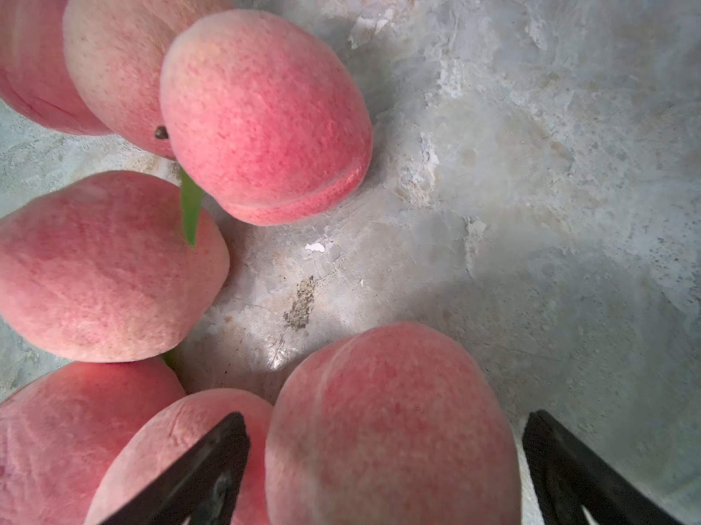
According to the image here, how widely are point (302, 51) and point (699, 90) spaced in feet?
0.48

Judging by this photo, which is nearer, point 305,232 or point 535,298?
point 535,298

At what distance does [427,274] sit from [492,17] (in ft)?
0.38

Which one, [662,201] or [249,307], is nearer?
[662,201]

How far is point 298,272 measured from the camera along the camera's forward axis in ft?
0.52

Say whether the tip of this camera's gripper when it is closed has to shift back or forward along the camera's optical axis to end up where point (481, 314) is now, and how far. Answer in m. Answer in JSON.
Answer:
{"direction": "forward", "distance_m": 0.028}

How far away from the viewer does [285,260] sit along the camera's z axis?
16.3 cm

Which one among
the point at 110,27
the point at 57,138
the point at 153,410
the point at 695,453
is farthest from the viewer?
the point at 57,138

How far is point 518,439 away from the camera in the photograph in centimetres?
11.5

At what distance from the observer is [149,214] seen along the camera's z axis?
126 millimetres

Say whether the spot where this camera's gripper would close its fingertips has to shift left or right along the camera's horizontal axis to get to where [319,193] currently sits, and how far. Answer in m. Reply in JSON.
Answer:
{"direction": "left", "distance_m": 0.022}

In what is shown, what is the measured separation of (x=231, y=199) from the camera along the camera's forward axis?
116 millimetres

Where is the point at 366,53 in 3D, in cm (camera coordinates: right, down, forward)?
(0.9, -10.2, 15.3)

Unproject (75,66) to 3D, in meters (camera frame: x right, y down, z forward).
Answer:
(-0.111, -0.074, 0.132)

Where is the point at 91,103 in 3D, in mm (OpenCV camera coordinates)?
(-112, -65, 141)

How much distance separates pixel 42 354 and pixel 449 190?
302 millimetres

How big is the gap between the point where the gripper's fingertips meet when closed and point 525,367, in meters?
0.07

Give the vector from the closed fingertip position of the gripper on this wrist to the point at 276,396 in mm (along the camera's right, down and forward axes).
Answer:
(-49, 16, 65)

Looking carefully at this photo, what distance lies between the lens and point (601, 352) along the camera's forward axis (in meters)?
0.11

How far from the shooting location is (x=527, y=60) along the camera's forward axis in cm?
12.2

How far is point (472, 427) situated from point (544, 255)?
78 millimetres

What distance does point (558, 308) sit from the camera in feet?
0.37

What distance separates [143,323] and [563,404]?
170 mm

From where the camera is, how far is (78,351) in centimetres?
12.4

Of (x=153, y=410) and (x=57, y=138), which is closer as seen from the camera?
(x=153, y=410)

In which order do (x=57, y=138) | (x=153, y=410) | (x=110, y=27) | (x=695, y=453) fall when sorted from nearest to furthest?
(x=695, y=453) < (x=110, y=27) < (x=153, y=410) < (x=57, y=138)

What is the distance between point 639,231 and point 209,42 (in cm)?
16.4
